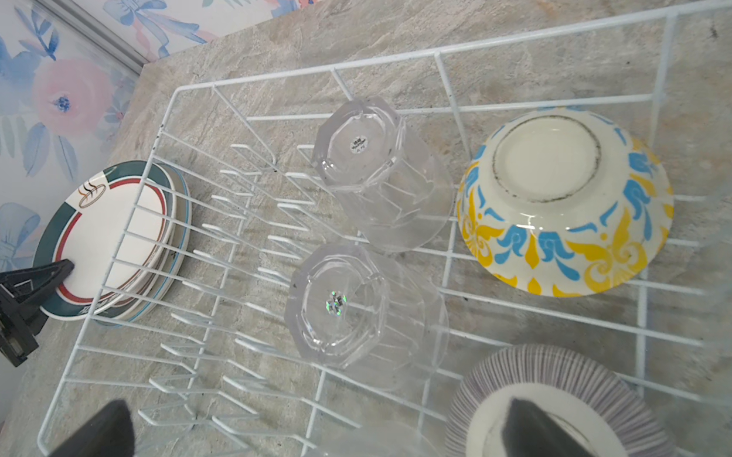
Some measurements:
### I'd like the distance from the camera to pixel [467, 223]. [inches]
11.1

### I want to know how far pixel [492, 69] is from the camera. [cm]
36.2

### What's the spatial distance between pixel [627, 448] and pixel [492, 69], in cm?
28.0

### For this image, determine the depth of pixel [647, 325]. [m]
0.261

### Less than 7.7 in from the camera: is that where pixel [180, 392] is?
no

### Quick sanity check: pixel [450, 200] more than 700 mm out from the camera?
no

